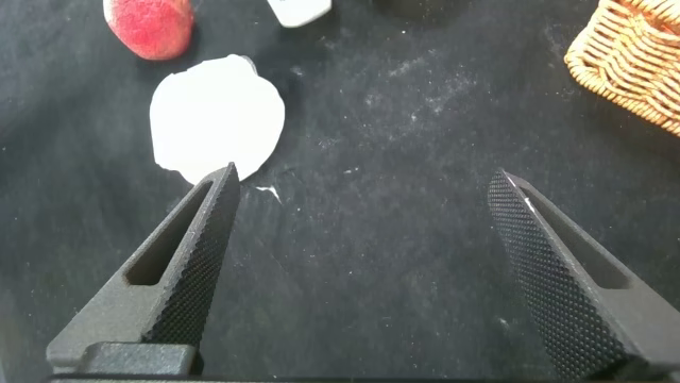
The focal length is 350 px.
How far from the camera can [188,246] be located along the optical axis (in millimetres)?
88

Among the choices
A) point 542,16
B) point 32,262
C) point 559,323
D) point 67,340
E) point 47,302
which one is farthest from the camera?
point 32,262

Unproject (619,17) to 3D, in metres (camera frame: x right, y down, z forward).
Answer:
(0.143, -0.090, 0.174)

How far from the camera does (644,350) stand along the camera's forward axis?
0.066 m

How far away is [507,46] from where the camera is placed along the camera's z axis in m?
0.238

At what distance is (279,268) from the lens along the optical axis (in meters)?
0.236

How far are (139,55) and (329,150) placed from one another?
21.5cm

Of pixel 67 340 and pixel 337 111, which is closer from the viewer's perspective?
pixel 67 340

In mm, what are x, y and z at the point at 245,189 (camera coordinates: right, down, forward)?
(-70, -4, 265)

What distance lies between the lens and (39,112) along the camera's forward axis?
0.374 m

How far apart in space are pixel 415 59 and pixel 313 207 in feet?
0.439

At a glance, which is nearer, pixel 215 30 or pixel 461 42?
pixel 461 42

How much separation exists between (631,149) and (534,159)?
0.050 m

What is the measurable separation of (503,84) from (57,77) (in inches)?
17.99

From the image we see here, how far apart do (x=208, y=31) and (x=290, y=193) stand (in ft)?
0.655

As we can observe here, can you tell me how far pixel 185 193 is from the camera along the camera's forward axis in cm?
27.9

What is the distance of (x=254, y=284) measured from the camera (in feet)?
0.782

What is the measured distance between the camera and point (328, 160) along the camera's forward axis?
252 mm

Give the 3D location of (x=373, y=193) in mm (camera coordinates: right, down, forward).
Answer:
(24, -1, 234)

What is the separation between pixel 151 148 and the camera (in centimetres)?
30.5

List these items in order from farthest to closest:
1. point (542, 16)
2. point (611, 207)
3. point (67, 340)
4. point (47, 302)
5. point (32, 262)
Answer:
point (32, 262)
point (47, 302)
point (542, 16)
point (611, 207)
point (67, 340)

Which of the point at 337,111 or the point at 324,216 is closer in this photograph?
the point at 324,216

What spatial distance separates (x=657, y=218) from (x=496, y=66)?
129mm
